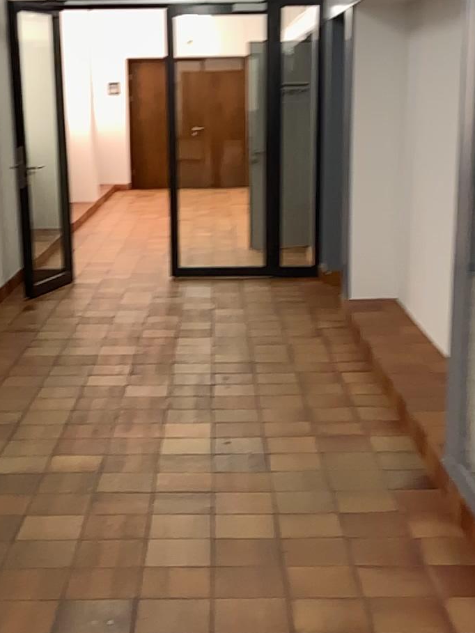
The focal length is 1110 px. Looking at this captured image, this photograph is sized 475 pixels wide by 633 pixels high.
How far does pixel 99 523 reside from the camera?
4.14 metres

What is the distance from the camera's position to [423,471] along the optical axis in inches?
186

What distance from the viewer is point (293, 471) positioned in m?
4.70

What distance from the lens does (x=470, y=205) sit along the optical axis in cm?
424
